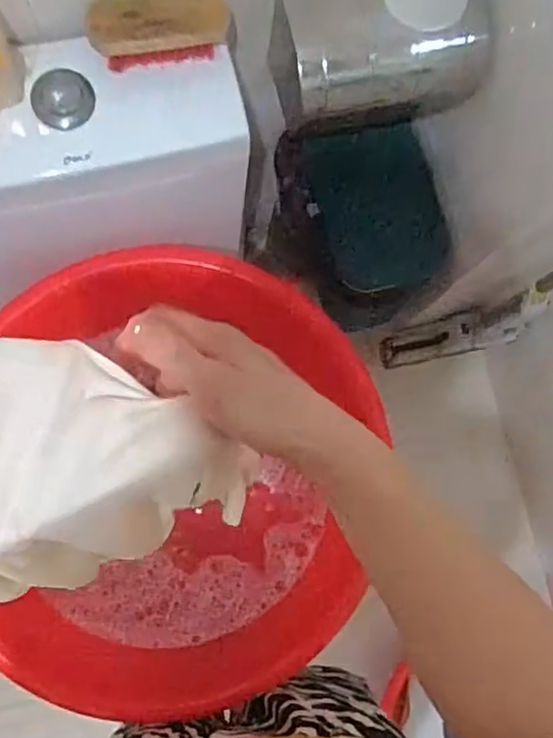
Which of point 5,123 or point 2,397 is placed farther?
point 5,123

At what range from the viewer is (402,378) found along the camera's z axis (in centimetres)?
153.1

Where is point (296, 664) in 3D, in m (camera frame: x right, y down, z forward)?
(0.024, 0.351, 0.750)

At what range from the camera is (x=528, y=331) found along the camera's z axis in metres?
1.324

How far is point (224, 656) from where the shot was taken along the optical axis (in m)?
0.767

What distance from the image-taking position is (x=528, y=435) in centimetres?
135.1

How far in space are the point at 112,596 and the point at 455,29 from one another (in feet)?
2.443

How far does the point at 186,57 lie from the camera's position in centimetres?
65.9

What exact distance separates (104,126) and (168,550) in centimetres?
50.3

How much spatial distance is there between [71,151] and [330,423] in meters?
0.444

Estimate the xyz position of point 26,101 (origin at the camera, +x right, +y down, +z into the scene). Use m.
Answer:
(-0.235, -0.250, 0.639)

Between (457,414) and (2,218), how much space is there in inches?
42.60

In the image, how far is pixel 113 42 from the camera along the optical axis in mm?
639

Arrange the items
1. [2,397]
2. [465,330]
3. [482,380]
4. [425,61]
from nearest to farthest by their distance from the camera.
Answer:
[2,397], [425,61], [465,330], [482,380]

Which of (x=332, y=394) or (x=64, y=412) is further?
(x=332, y=394)

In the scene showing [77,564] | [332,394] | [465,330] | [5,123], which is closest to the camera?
[77,564]

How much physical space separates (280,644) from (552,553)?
805 mm

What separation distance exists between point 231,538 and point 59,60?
0.570 meters

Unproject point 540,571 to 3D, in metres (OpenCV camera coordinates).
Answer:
(0.563, 0.433, 1.372)

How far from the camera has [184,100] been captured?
662 mm

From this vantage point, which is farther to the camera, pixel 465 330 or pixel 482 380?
pixel 482 380

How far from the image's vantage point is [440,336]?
3.857 ft

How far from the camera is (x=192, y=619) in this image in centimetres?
83.0
